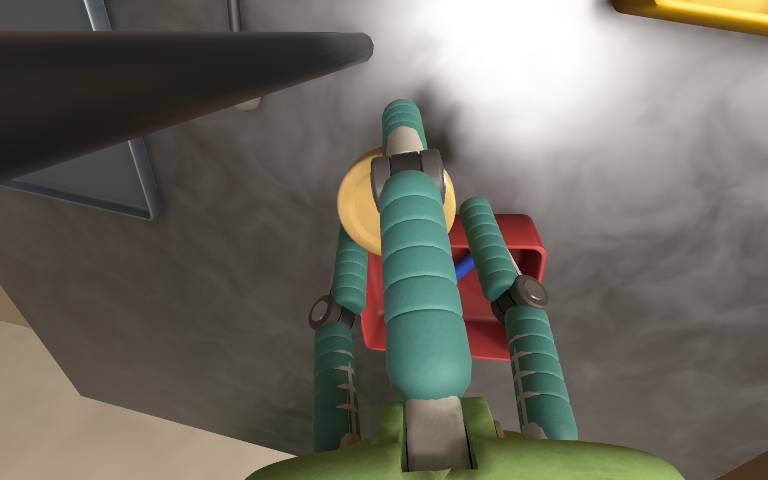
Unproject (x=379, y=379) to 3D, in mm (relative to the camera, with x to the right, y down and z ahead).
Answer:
(-5, 163, 374)

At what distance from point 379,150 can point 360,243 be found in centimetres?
3.9

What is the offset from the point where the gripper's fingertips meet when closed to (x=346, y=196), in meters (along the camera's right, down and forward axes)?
(-0.026, -0.002, -0.009)

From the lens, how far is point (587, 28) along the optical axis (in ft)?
0.556

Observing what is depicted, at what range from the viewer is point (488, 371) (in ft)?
1.087

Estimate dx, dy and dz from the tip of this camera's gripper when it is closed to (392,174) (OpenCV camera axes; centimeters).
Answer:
(-1.0, 0.0, -6.1)

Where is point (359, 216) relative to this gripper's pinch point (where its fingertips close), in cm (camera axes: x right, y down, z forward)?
(-2.1, 0.5, -0.3)

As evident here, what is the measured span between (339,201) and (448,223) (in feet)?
0.141

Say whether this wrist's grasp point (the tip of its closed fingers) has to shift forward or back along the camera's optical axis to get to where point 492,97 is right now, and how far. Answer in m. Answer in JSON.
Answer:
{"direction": "forward", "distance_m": 0.064}

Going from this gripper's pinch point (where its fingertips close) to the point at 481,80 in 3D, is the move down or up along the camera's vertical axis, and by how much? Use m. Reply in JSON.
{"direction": "up", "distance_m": 0.081}

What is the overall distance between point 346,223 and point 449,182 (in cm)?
4.4

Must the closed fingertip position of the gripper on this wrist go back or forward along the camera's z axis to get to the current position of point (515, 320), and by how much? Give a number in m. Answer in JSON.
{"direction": "back", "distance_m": 0.026}

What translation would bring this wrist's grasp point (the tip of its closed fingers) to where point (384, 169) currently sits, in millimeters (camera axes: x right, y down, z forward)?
(-11, -1, -61)

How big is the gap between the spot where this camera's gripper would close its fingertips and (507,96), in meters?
0.114

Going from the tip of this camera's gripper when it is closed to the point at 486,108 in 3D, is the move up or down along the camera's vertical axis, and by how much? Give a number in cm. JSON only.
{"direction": "up", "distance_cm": 6.7}

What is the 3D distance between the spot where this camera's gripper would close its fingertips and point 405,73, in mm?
109

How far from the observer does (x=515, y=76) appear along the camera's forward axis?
187 millimetres

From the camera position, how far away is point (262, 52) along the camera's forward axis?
0.268 feet

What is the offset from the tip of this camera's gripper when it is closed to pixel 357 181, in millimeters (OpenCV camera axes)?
(-21, -7, -13)

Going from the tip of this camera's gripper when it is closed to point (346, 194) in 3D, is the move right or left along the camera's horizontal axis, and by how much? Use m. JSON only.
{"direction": "left", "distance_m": 0.026}
